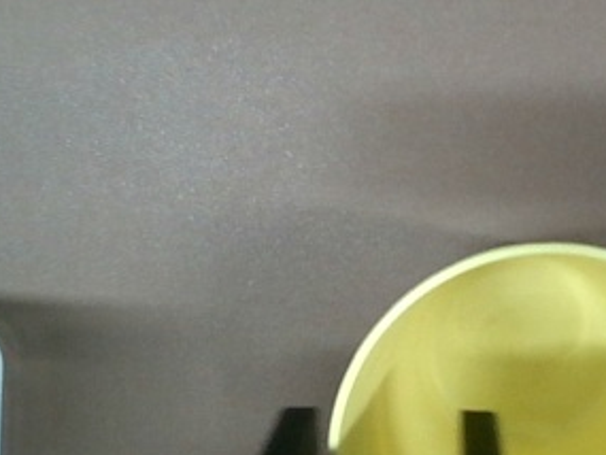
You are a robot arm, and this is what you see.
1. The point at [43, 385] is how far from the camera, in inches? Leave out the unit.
9.6
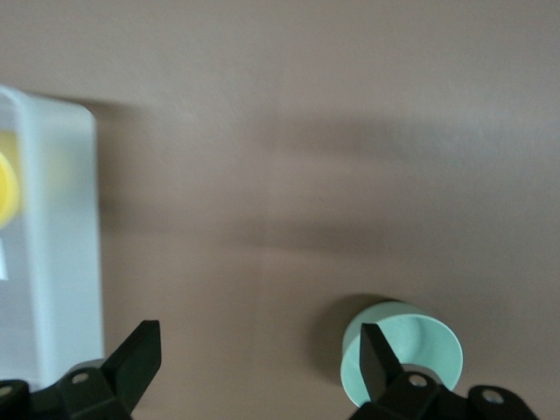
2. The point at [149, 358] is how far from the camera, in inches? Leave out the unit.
5.4
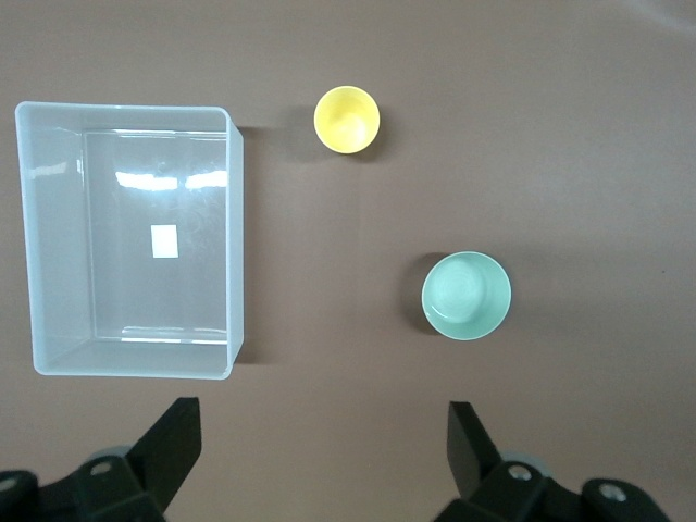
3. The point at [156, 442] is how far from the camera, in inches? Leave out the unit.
4.7
